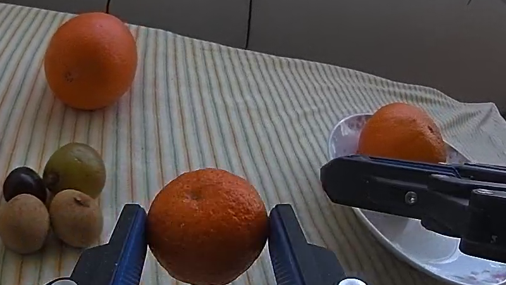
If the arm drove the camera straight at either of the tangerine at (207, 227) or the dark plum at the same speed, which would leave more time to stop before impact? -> the dark plum
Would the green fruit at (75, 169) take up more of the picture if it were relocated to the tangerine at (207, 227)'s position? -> yes
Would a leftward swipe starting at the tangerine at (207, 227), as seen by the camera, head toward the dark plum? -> yes
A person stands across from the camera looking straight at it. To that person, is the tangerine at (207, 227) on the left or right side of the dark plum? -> left
